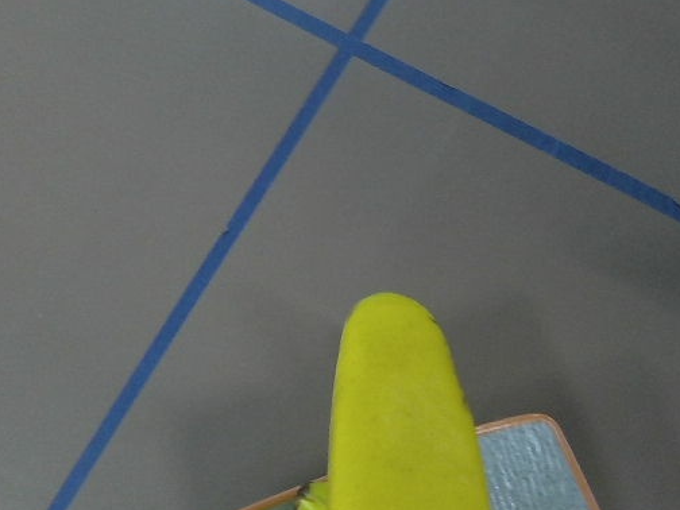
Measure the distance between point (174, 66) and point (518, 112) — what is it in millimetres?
212

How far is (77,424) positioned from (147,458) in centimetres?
4.8

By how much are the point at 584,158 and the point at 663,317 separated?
97 mm

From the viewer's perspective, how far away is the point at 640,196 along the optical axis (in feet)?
1.119

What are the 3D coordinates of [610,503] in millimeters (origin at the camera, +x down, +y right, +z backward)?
(129, 141, -318)

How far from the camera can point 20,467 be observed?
14.63 inches

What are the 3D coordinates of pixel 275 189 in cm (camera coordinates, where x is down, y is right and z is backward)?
(-3.9, -3.8, -37.4)

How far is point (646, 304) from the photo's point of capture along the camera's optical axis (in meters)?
0.331

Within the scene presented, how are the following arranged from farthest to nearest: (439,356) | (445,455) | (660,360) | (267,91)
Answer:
(267,91) → (660,360) → (439,356) → (445,455)

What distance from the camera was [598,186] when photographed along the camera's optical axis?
1.132ft

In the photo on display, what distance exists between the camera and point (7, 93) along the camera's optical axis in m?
0.413

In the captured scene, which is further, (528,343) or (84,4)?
(84,4)

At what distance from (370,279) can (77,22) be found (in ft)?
0.838

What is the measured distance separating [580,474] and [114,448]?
10.06 inches

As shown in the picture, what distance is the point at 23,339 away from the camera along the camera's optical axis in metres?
0.384

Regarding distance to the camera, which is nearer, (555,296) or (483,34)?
(555,296)

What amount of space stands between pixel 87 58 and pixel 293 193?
0.541 feet

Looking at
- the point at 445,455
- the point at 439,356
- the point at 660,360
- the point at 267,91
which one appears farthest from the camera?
the point at 267,91

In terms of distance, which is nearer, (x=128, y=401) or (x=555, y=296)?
(x=555, y=296)

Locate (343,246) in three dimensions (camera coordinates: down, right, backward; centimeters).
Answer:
(-0.5, 0.2, -36.2)

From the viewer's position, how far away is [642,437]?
321mm

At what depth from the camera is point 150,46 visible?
0.402 meters

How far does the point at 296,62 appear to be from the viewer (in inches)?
15.17
